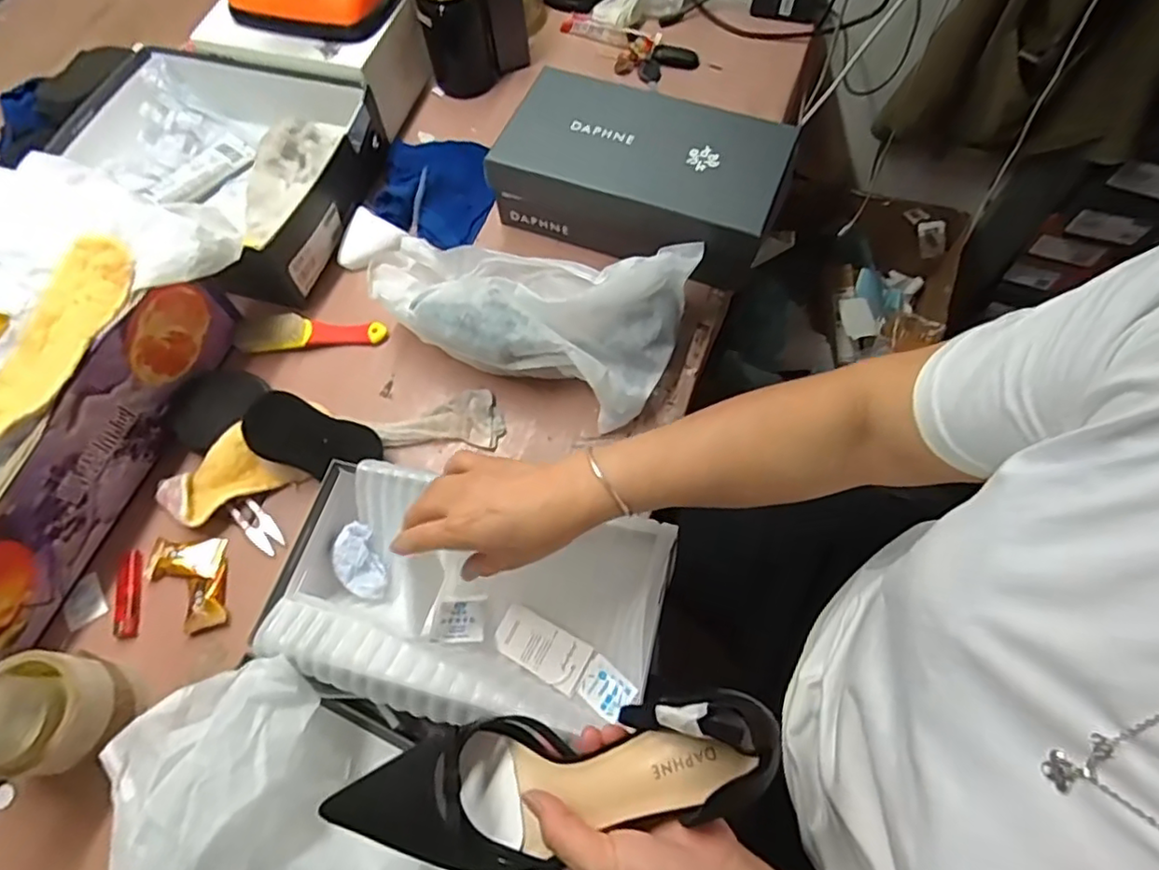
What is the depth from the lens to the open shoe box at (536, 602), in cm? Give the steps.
Edge pixels: (281, 572), (652, 653)
Real span across the view ≈ 30.9 cm
Apparent span = √((652 - 281)² + (653 - 572)²) = 380 px
Focal length ≈ 630 px
Depth = focal length · real span / apparent span = 630 · 30.9 / 380 = 51.2 cm
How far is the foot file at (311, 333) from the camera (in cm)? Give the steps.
Edge pixels: (234, 338), (387, 327)
Real span across the view ≈ 16.6 cm
Apparent span = √((387 - 234)² + (338 - 327)²) = 153 px
Depth = focal length · real span / apparent span = 630 · 16.6 / 153 = 68.4 cm
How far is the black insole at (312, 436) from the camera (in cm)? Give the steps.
Edge pixels: (251, 404), (381, 459)
Real span across the view ≈ 13.6 cm
Apparent span = √((381 - 251)² + (459 - 404)²) = 141 px
Depth = focal length · real span / apparent span = 630 · 13.6 / 141 = 60.8 cm
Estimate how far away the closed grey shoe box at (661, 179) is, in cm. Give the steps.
Edge pixels: (496, 139), (777, 212)
Real span across the view ≈ 32.3 cm
Apparent span = √((777 - 496)² + (212 - 139)²) = 290 px
Depth = focal length · real span / apparent span = 630 · 32.3 / 290 = 70.2 cm
